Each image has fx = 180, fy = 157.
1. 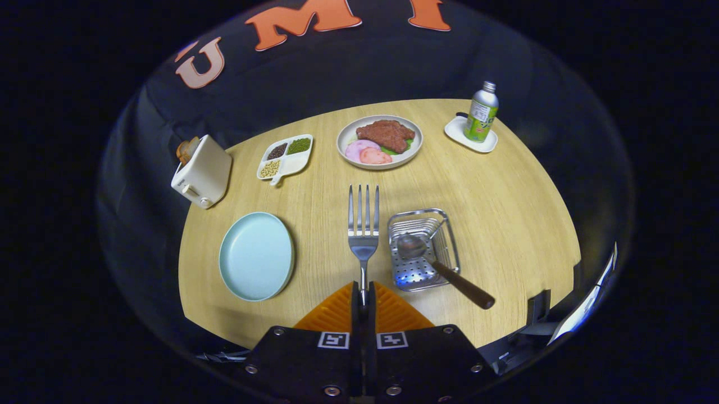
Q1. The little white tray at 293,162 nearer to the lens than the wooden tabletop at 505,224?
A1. no

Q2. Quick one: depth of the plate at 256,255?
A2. 324 mm

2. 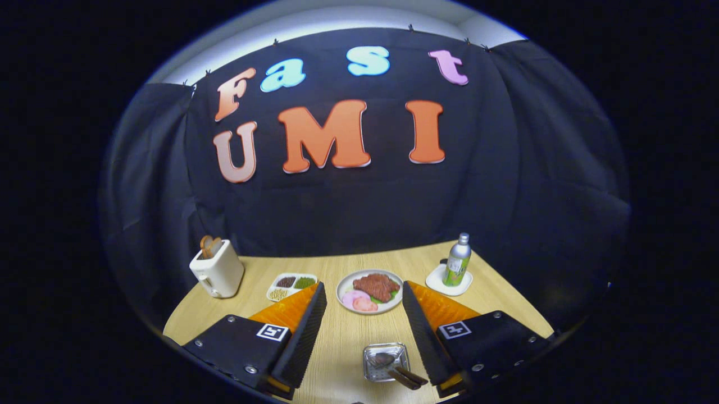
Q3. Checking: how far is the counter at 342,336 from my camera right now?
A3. 342 mm

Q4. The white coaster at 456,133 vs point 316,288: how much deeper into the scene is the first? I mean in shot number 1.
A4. 107 mm

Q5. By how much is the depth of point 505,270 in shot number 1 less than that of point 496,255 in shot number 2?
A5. 599 mm

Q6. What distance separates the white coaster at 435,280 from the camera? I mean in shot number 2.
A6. 508 mm

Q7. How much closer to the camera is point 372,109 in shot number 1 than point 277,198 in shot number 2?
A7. 238 mm

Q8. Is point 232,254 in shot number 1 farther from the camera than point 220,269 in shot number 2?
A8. no

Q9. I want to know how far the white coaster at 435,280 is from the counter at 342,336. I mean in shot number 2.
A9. 338 mm

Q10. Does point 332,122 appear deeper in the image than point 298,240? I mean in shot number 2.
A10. no

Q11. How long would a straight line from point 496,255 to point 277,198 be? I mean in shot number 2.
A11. 1202 mm

